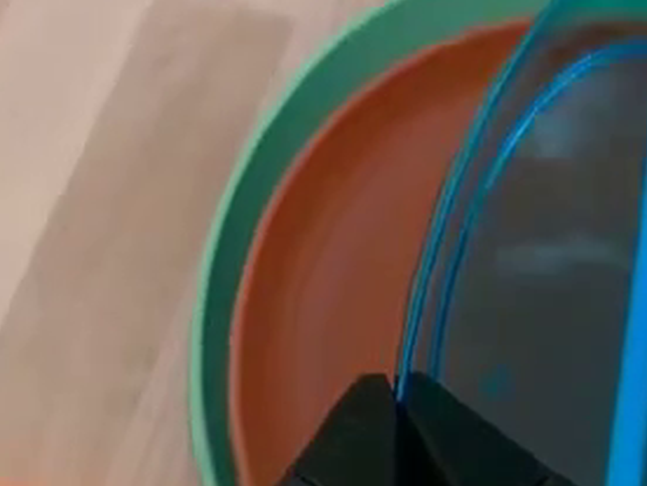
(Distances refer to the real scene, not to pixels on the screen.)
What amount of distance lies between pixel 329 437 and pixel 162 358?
0.147m

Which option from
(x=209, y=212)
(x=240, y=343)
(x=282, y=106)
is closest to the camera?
(x=240, y=343)

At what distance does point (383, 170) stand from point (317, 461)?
0.134 meters

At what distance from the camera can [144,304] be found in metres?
0.224

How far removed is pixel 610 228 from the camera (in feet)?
0.516

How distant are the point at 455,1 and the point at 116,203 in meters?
0.115

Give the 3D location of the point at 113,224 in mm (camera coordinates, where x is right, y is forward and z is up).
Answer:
(-64, 230, 5)

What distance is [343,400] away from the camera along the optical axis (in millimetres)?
94

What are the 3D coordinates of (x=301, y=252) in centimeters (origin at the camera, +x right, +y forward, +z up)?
(-0.6, 19.2, -0.3)

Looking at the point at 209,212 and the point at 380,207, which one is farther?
the point at 209,212

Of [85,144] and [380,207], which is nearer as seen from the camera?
[380,207]

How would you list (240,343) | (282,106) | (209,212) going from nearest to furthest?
(240,343)
(282,106)
(209,212)

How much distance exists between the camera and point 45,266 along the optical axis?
0.735 feet

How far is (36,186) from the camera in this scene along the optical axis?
231 mm

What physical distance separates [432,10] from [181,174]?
0.291 feet

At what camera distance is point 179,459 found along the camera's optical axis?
21.2cm

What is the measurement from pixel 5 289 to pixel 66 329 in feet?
0.071

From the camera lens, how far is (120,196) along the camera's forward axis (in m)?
0.233

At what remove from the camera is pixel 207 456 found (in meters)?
0.170

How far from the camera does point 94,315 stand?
0.221 meters

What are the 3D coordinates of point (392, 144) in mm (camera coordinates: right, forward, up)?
(18, 203, 26)

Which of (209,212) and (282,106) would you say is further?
(209,212)

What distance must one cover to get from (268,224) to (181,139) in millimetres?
69
